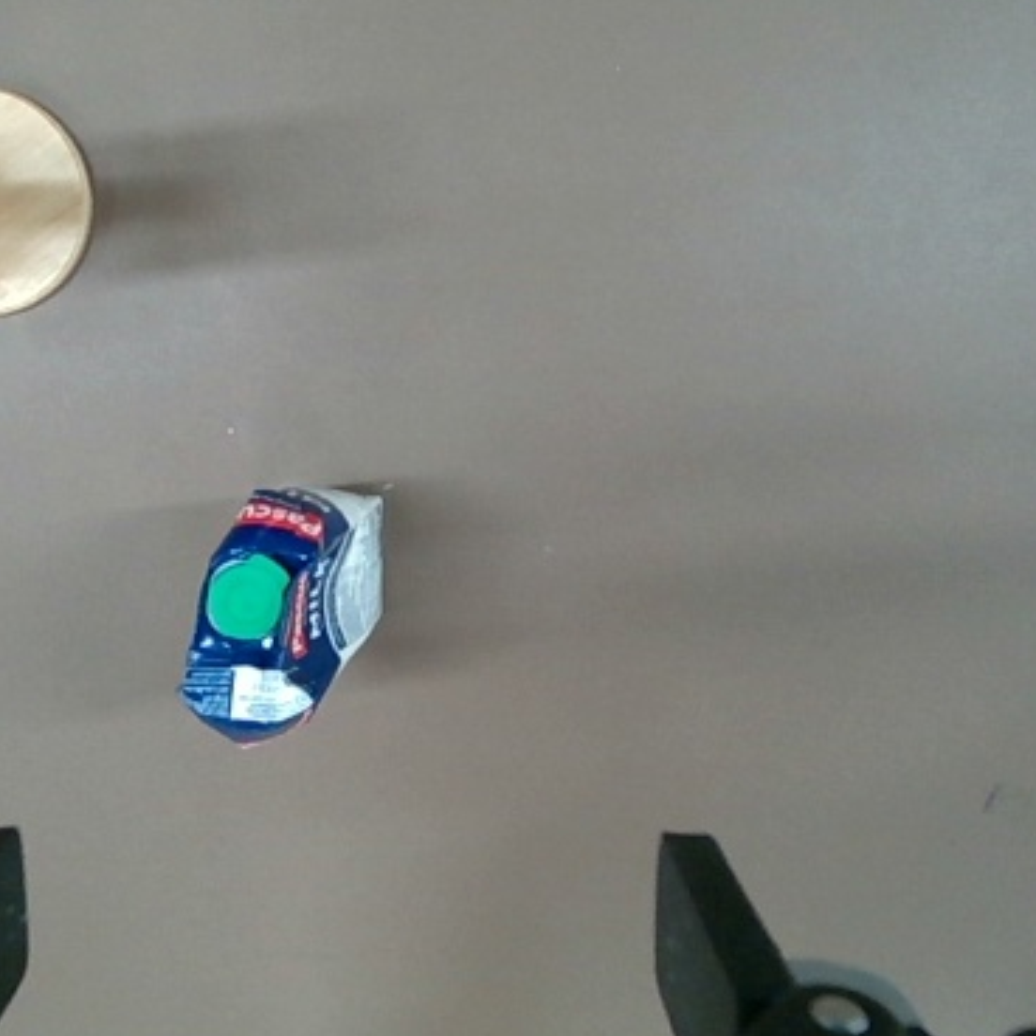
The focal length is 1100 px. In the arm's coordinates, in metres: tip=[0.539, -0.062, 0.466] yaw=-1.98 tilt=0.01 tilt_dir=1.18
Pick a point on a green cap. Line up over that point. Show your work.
Green cap: at (246, 595)
Spot straight below the gripper: (403, 523)
Gap right in the image ~ -0.060 m
Gap up in the image ~ -0.005 m
Image right, in the arm's axes = (cos(yaw), sin(yaw)) = (cos(-1.98), sin(-1.98)) = (-0.398, -0.917)
Image up, in the arm's axes = (-sin(yaw), cos(yaw)) = (0.917, -0.398)
Move = gap right * image right + gap up * image up = -0.060 * (-0.398, -0.917) + (-0.005) * (0.917, -0.398) = (0.019, 0.057) m
Target = tip + move = (0.539, -0.062) + (0.019, 0.057) = (0.558, -0.005) m
Distance to move = sqrt(0.019**2 + 0.057**2) = 0.060 m
Lined up before moving (within 0.02 m)? 0.060 >= 0.02, so no
